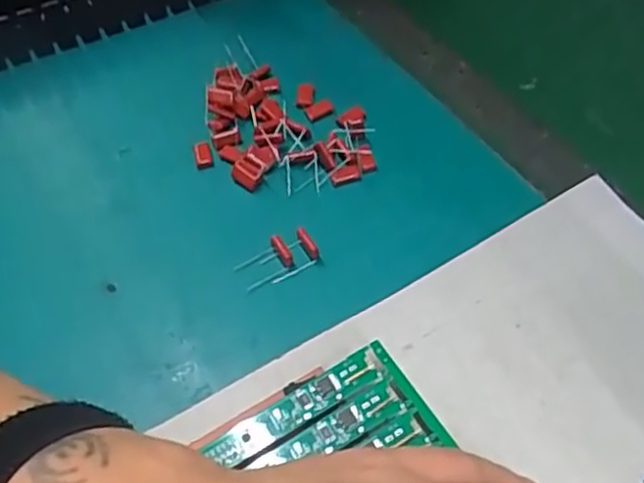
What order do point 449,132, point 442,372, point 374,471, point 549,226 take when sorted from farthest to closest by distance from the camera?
1. point 449,132
2. point 549,226
3. point 442,372
4. point 374,471

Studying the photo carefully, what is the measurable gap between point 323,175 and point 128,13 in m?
0.184

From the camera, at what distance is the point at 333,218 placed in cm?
37.1

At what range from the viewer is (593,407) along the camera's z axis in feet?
0.981

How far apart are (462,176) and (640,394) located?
13.8 cm

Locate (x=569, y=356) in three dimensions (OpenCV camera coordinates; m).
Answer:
(0.110, 0.051, 0.313)

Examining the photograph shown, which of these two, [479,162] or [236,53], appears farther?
[236,53]

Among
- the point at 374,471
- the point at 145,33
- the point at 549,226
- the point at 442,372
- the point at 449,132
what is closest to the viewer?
the point at 374,471

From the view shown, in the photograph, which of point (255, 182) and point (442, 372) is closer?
point (442, 372)

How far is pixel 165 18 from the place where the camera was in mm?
470

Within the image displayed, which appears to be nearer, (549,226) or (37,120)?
(549,226)

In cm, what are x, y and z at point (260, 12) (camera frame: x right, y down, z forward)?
(-4.0, -14.8, 46.0)

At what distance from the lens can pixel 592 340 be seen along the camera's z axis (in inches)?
12.41

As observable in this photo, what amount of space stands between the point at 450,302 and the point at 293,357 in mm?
78

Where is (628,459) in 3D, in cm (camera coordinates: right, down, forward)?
(12.4, 8.9, 28.4)

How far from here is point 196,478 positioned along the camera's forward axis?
212mm

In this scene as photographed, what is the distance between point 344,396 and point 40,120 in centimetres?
25.8

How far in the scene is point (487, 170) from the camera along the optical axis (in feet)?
1.217

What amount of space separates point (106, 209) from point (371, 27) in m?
0.201

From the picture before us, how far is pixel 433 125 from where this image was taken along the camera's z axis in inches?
15.71

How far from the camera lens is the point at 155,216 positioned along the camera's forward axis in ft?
1.247

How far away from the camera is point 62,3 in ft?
1.434

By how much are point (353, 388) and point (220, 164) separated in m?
0.159
